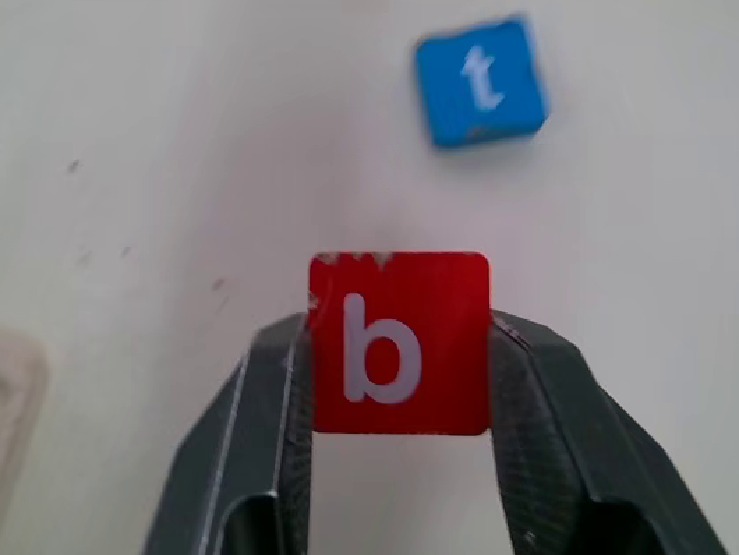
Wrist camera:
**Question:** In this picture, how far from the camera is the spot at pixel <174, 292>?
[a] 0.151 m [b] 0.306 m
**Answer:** a

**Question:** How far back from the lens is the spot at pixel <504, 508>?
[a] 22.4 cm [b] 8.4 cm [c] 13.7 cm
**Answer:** b

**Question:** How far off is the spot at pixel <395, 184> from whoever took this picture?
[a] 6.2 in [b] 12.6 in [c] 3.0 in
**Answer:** a

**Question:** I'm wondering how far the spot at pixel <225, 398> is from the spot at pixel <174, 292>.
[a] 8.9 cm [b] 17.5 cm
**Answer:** a

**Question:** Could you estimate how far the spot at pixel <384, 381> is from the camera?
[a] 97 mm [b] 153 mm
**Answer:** a

